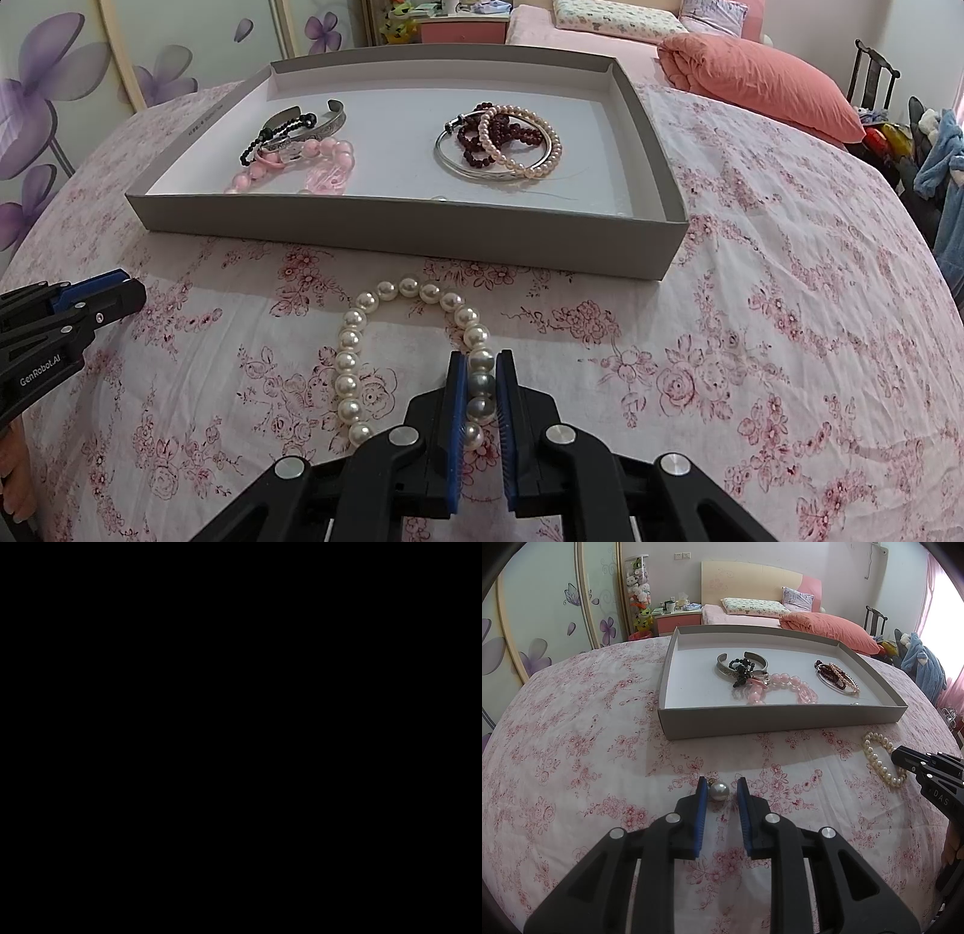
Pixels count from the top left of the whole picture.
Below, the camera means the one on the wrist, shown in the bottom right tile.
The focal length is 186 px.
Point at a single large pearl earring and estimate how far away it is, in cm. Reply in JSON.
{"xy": [719, 790], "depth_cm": 11.7}
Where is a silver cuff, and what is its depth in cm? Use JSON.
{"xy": [722, 668], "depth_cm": 21.6}
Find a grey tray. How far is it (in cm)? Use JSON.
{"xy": [783, 720], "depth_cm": 14.9}
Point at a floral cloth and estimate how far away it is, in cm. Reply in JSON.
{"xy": [571, 752], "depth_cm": 13.8}
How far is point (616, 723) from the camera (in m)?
0.16
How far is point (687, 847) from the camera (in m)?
0.06
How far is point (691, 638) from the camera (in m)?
0.27
